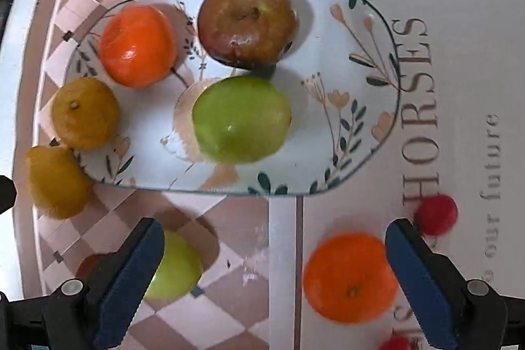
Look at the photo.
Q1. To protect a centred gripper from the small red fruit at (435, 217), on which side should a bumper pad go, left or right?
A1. Right

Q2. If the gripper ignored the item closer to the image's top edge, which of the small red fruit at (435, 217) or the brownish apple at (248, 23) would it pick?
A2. The small red fruit

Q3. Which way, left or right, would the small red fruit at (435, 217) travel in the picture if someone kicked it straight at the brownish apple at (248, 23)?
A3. Left

